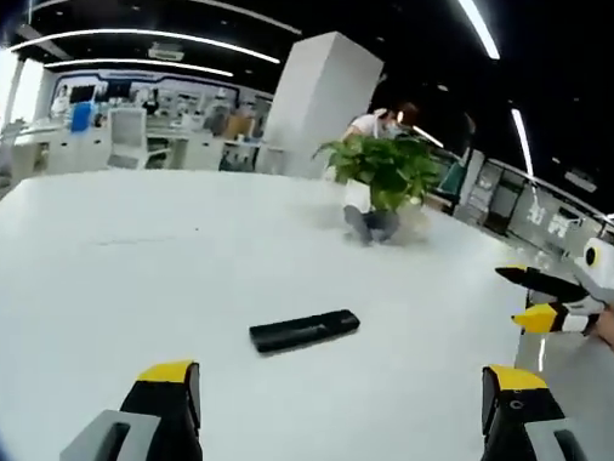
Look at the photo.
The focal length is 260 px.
How far from the camera would you say the point at column 468, row 198 is? Use a full sentence.
Along the camera's viewing axis, the point at column 468, row 198 is 482 centimeters out.
Is the point at column 346, row 308 nearer than 74 centimeters to the camera or not?
yes
Is the point at column 311, row 342 further back in the scene than the point at column 192, row 107?
no
Work out how far the point at column 251, row 64 is from the camera's viewpoint. Use a full sentence.
Seen from the camera, the point at column 251, row 64 lies at a depth of 488 centimeters.
What's the spatial distance between the point at column 311, row 342 and the point at column 192, row 107? Use a full sentence.
The point at column 311, row 342 and the point at column 192, row 107 sit about 641 centimeters from each other.
Can you tell how far the point at column 358, row 375 is from the camera? Use a full sentence.
The distance between the camera and the point at column 358, row 375 comes out to 26 centimeters.
Depth of the point at column 259, row 114 from the viewer? Use a full sentence.
From the lens, the point at column 259, row 114 is about 555 centimeters away.
